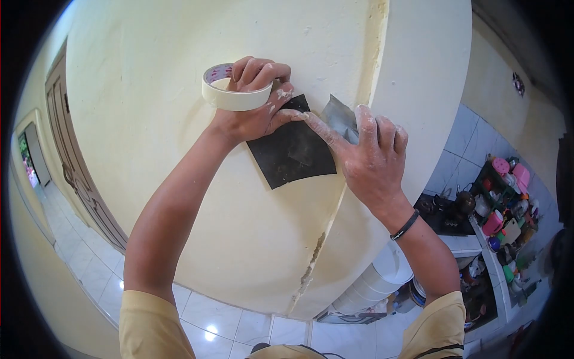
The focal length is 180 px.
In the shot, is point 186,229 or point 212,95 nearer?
point 212,95

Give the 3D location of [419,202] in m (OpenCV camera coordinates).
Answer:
(0.825, 0.147, 0.961)

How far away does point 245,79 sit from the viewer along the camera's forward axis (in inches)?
7.60

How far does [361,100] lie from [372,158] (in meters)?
0.091

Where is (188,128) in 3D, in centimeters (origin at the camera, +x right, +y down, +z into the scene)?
(-18.2, -9.2, 28.5)

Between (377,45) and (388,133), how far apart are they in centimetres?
12.7

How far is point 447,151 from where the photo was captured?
90.8 cm

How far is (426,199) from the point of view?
3.349ft

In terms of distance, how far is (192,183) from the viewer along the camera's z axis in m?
0.202

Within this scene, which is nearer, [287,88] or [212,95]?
[212,95]

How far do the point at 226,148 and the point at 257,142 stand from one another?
0.191 ft

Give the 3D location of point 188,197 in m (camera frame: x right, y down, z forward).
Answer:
(-0.124, 0.021, 0.200)

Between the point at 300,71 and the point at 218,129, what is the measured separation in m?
0.134

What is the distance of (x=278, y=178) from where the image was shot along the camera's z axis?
0.320 meters

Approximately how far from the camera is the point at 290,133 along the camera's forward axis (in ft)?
0.875

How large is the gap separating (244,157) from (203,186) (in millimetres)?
102

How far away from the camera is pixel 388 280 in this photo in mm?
518

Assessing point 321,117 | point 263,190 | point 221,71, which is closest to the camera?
point 221,71

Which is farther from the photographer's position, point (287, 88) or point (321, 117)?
point (321, 117)

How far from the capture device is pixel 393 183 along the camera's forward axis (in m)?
0.210

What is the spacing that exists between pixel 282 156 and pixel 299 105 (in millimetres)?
98

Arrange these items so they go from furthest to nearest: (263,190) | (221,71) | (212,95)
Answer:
1. (263,190)
2. (221,71)
3. (212,95)

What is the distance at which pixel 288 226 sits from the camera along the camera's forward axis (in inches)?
15.80
